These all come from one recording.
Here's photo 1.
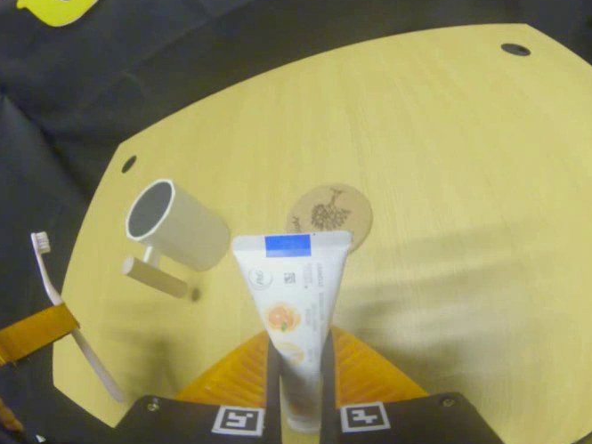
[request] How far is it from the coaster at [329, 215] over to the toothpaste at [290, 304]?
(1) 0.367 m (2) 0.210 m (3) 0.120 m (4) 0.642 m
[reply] (2)
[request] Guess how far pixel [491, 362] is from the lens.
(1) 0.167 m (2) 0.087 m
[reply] (1)
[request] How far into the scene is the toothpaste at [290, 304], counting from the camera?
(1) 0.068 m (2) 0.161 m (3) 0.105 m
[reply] (3)
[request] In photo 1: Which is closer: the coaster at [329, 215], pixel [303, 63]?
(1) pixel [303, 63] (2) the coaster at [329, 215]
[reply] (2)
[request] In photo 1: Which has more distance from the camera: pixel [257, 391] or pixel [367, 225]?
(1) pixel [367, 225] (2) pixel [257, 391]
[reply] (1)
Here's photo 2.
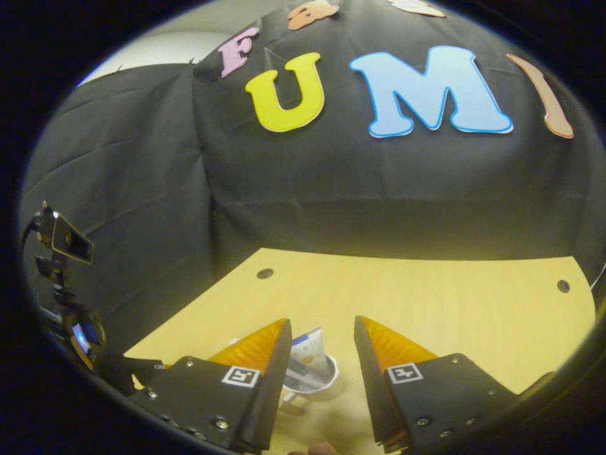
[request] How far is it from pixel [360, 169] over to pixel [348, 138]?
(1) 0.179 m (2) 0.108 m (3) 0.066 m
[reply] (2)
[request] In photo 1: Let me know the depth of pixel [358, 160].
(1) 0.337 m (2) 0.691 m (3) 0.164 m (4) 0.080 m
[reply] (1)
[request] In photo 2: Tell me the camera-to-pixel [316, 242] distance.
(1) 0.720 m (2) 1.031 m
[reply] (1)
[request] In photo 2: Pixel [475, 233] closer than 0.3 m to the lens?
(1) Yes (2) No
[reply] (2)
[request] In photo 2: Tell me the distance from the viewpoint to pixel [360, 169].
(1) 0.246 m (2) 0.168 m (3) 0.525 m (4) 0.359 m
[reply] (3)
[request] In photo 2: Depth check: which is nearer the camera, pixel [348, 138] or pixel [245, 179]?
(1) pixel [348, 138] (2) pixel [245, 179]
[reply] (1)
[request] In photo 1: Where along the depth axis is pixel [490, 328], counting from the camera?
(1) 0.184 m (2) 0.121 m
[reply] (1)
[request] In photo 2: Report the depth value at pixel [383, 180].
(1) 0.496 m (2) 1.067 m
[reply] (1)
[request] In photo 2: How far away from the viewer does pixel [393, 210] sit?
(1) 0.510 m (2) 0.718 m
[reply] (1)
